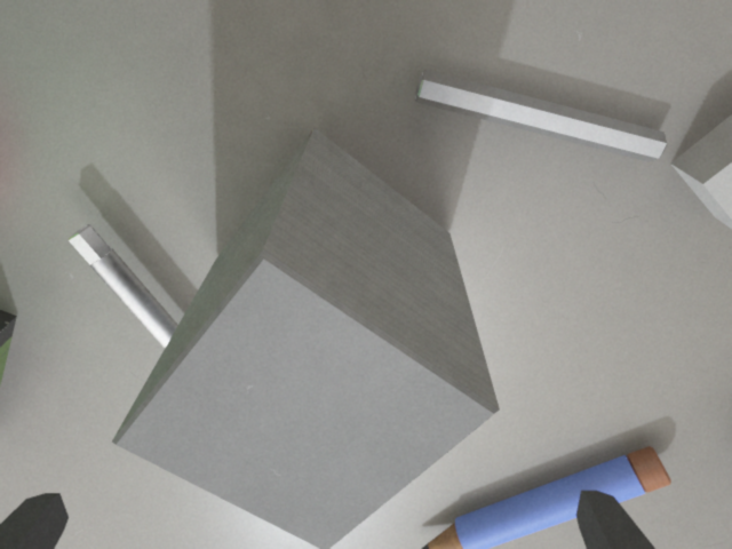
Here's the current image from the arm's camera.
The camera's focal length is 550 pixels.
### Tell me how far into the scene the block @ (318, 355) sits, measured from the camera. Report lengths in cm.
9.9 centimeters

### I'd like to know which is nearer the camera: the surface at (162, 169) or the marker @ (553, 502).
The surface at (162, 169)

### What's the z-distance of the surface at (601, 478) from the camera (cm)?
21.8 centimeters

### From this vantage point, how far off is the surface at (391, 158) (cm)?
16.7 centimeters

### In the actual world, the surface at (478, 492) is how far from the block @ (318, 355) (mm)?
170 millimeters

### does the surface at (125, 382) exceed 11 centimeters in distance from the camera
Yes

